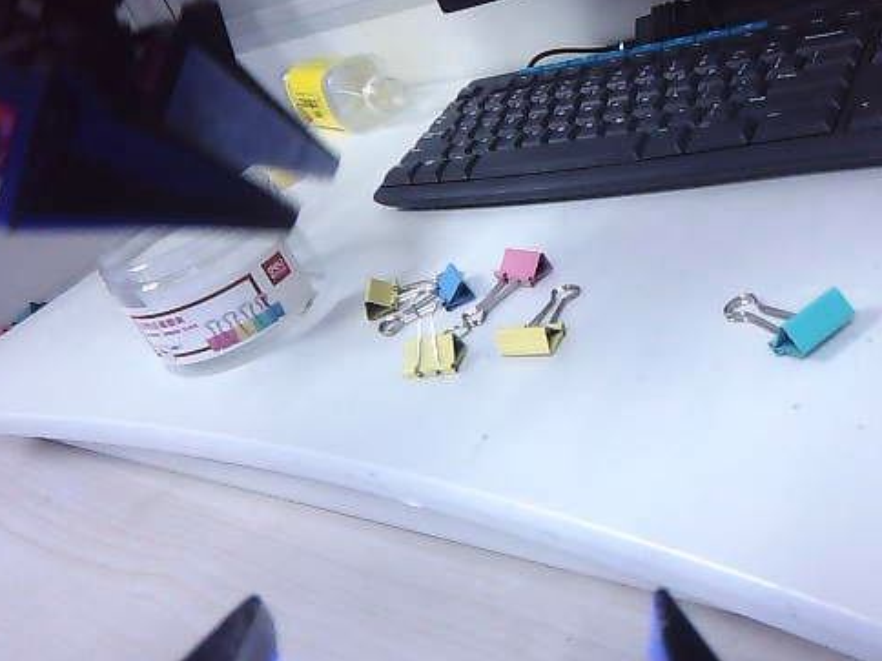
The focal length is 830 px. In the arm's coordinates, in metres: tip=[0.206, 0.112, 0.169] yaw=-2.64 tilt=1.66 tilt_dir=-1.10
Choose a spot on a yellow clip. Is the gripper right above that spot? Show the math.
Yellow clip: at (430, 355)
Spot straight below the gripper: below the image
Gap right in the image ~ -0.079 m
Gap up in the image ~ 0.239 m
Image right, in the arm's axes = (cos(yaw), sin(yaw)) = (cos(-2.64), sin(-2.64)) = (-0.877, -0.481)
Image up, in the arm's axes = (-sin(yaw), cos(yaw)) = (0.481, -0.877)
Move = gap right * image right + gap up * image up = -0.079 * (-0.877, -0.481) + 0.239 * (0.481, -0.877) = (0.184, -0.172) m
New position = tip + move = (0.206, 0.112) + (0.184, -0.172) = (0.390, -0.060) m
Distance to move = sqrt(0.184**2 + (-0.172)**2) = 0.252 m
Lined up (within 0.02 m)? 0.252 >= 0.02, so no
